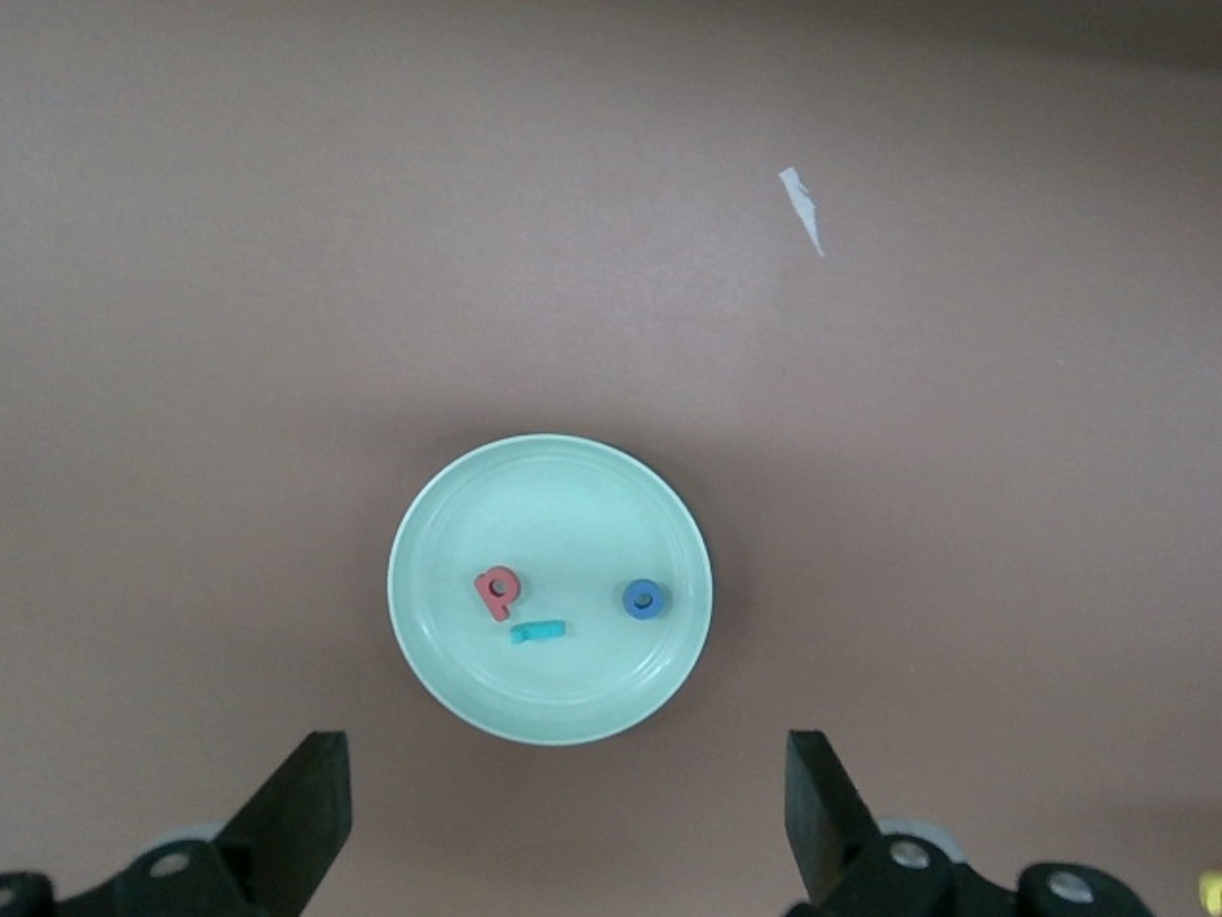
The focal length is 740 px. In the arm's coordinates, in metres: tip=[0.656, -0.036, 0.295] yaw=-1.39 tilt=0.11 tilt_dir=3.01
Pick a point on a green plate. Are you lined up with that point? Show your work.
Green plate: at (566, 511)
Going straight down, the gripper lands at: (616, 475)
Offset right in the image ≈ -0.032 m
Offset up in the image ≈ -0.024 m
Image right, in the arm's axes = (cos(yaw), sin(yaw)) = (cos(-1.39), sin(-1.39)) = (0.180, -0.984)
Image up, in the arm's axes = (-sin(yaw), cos(yaw)) = (0.984, 0.180)
Move = offset right · image right + offset up · image up = -0.032 · (0.180, -0.984) + (-0.024) · (0.984, 0.180) = (-0.029, 0.027) m
Target = tip + move = (0.656, -0.036) + (-0.029, 0.027) = (0.627, -0.009) m
Distance to move = √((-0.029)² + 0.027²) = 0.040 m
Lined up (within 0.02 m)? 0.040 ≥ 0.02, so no
